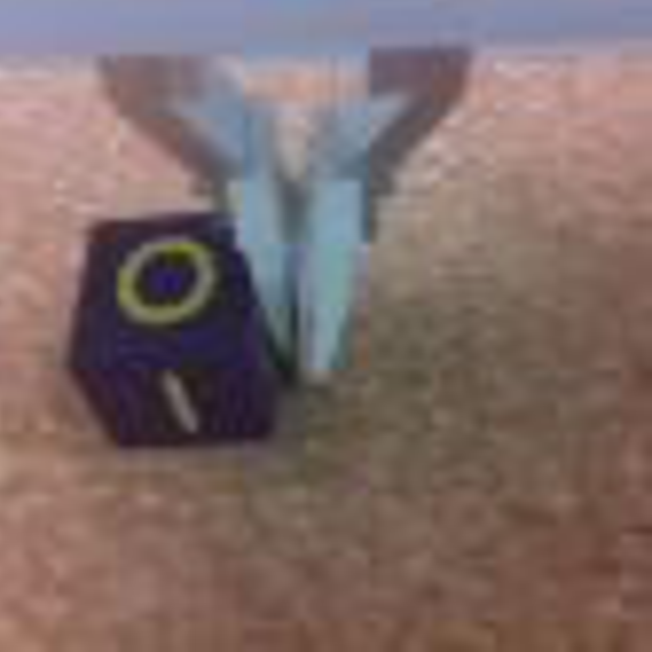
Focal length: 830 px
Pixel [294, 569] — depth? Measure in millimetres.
158 mm
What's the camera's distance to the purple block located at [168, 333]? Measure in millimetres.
148 mm
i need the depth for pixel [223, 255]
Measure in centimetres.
15.7 cm
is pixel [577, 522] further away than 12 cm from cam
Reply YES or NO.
YES
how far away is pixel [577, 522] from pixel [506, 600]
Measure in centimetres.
2.2 cm
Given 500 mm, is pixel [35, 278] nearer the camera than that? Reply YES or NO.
YES
